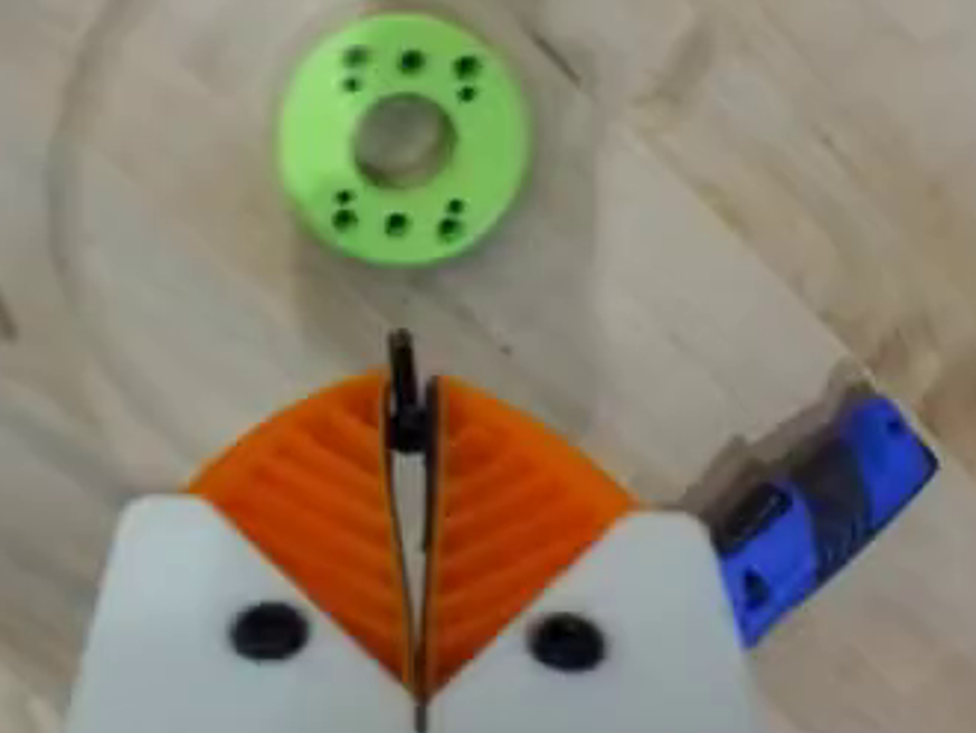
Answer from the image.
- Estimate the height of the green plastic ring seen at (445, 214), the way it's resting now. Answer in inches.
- 0.8 inches
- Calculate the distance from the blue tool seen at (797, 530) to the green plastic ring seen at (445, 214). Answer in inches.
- 7.5 inches
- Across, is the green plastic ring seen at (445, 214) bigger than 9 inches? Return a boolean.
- False
